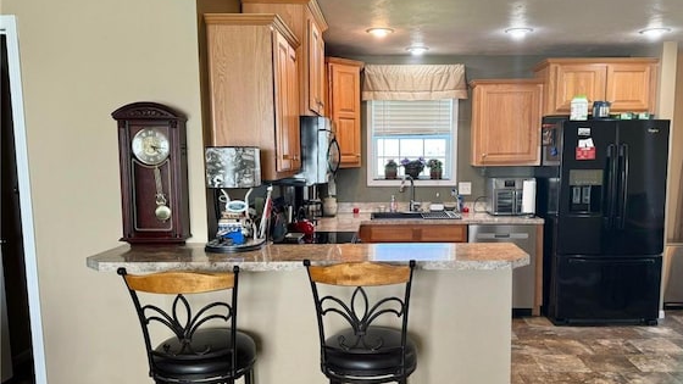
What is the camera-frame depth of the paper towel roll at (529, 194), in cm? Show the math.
Edges: (529, 179), (528, 214)
Actual size parallel to the image plane ≈ 33.4 cm
Size in pixels = √((529 − 528)² + (214 − 179)²) = 35 px
Focal length ≈ 530 px
Depth = focal length × actual size ÷ size in pixels = 530 × 33.4 ÷ 35 = 505.8 cm
